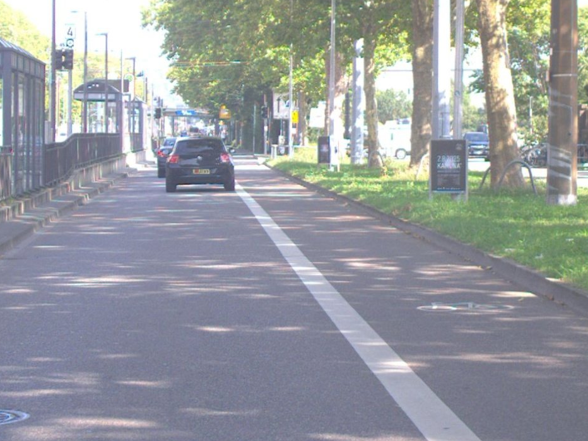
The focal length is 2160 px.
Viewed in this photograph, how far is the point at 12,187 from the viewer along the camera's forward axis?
108 feet

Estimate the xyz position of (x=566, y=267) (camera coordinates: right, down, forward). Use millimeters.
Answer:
(2538, 438, 20192)

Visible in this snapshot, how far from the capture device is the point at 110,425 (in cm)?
1130

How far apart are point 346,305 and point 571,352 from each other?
3983mm

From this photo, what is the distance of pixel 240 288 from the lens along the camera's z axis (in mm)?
20583

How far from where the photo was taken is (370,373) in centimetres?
1347

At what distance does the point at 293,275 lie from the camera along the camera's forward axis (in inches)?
879

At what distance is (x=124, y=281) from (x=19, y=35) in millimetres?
17033

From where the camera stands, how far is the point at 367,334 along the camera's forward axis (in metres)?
15.9

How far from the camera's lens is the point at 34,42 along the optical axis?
39.9m

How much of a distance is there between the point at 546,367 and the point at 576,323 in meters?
2.79

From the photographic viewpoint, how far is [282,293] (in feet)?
64.5

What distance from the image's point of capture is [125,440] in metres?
10.8

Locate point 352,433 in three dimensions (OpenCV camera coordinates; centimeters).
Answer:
(29, 106, 1087)

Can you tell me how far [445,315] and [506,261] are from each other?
5.75 metres

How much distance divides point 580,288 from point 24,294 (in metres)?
5.13

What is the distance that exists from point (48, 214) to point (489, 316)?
1927 centimetres

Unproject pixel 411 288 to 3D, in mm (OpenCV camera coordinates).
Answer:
(1093, 629, 20280)
